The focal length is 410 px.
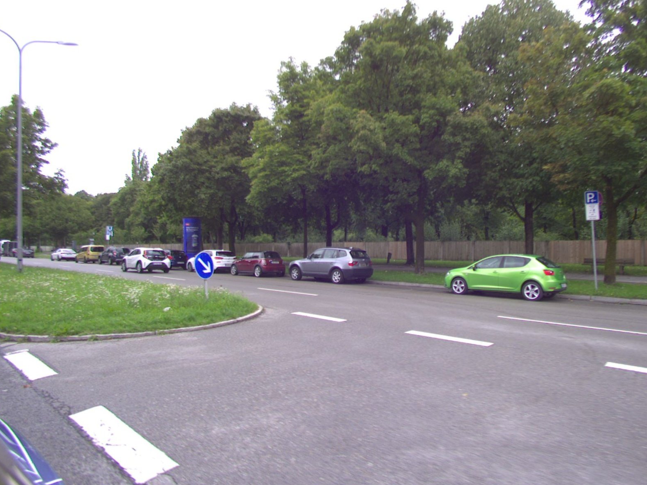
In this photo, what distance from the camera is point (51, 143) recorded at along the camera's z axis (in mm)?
22973

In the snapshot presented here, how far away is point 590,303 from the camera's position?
11982mm

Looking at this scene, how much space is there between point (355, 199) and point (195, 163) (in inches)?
481

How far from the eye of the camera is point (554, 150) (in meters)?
14.9

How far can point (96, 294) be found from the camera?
10154 millimetres

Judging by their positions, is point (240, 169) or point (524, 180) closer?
point (524, 180)

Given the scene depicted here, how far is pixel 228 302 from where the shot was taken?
8900 mm

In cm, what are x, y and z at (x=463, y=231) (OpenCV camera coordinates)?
(1290, -102, 3712)

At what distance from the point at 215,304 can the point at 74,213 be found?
85.9 meters

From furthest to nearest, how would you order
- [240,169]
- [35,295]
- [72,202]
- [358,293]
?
[72,202] → [240,169] → [358,293] → [35,295]

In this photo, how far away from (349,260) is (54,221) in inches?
3159

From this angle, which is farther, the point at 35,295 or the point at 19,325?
the point at 35,295

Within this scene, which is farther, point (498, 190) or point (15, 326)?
point (498, 190)

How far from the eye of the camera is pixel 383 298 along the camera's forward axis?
1252 cm

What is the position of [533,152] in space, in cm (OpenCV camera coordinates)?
(1045, -434, 1983)

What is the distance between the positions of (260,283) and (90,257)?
31.3m

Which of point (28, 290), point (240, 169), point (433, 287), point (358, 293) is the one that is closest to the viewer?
point (28, 290)

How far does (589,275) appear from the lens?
19.5 meters

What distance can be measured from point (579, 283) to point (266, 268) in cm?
1464

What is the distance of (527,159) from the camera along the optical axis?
18.4 m

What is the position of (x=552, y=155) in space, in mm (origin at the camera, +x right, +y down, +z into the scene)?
(10267, -3765, 17824)

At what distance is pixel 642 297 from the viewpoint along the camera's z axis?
12.1m

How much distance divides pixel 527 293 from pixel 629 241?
21.8 metres
